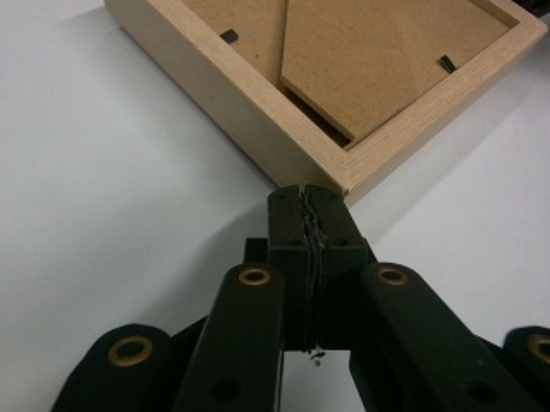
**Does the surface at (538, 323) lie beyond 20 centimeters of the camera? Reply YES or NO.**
NO

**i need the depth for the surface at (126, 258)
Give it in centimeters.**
about 10.7 centimeters

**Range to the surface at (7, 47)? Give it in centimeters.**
about 13.6 centimeters

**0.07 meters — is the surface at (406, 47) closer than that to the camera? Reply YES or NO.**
NO

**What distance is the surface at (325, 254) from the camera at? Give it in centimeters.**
about 7.4 centimeters

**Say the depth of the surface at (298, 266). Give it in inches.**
about 2.9 inches

